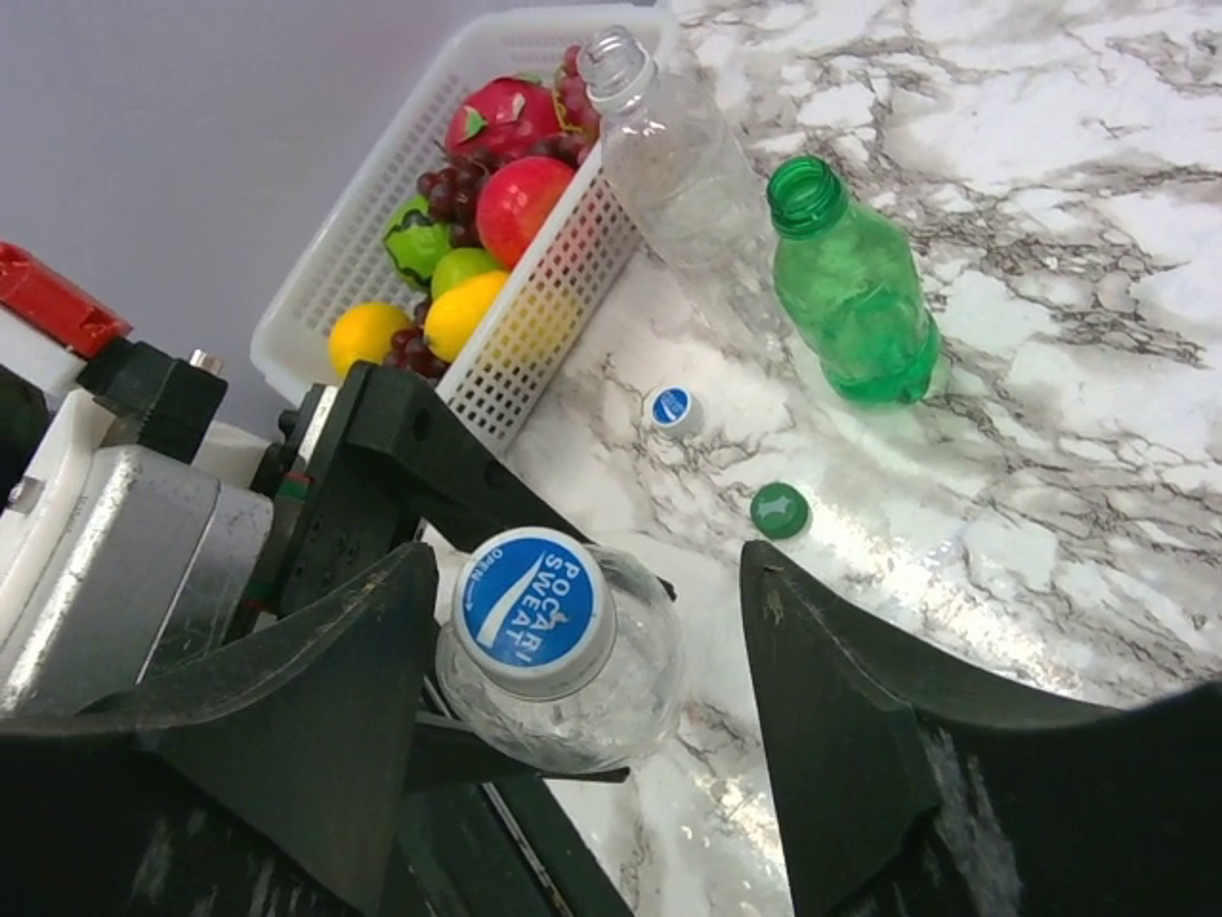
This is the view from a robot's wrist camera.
<question>Does nudging the blue-and-white cap near column 531, row 606 on its right side, as the camera sees it, move it closer or farther, relative to the green cap near column 778, row 507?</question>
<answer>Farther.</answer>
<question>Suppose the length of the green bottle near column 842, row 266 minus the length of the green cap near column 778, row 507 came out above zero. Must something have gone wrong?</question>
<answer>No.</answer>
<question>In the picture, if the green cap near column 778, row 507 slid a little to the right, would the sideways gap between the green cap near column 778, row 507 and the blue-and-white cap near column 531, row 606 widen?</question>
<answer>Yes.</answer>
